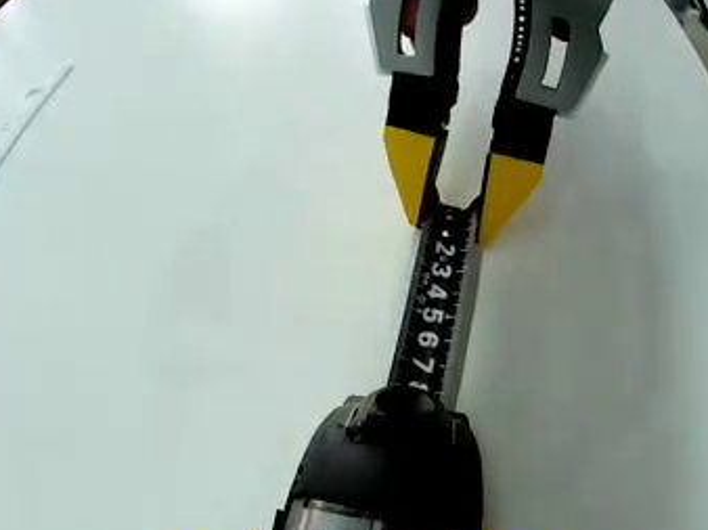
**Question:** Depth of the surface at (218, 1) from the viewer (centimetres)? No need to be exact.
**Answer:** Approximately 37 centimetres

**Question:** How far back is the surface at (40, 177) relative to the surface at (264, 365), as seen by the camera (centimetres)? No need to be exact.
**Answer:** Approximately 10 centimetres

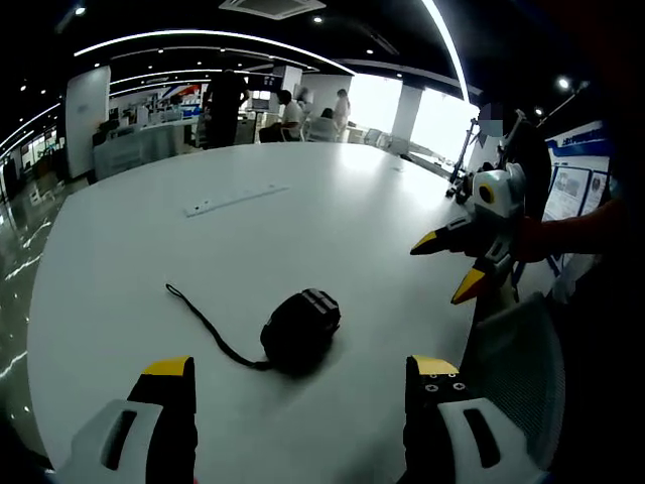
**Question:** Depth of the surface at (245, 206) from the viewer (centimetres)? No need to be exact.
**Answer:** Approximately 48 centimetres

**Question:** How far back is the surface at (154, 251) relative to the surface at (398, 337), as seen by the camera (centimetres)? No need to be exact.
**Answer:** Approximately 5 centimetres

